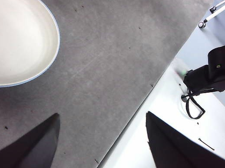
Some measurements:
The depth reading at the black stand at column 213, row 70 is 44.3cm.
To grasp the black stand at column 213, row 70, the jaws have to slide right.
